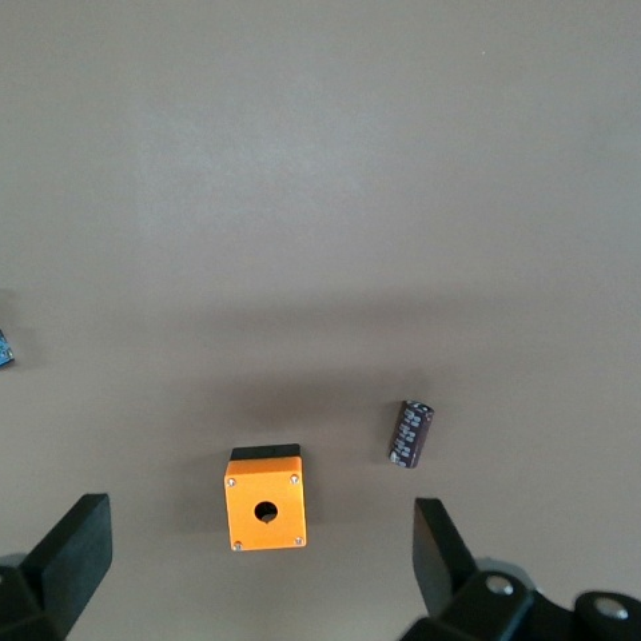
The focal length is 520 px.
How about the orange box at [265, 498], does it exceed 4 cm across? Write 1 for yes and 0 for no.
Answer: 1
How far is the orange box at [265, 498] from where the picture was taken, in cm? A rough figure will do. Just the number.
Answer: 48
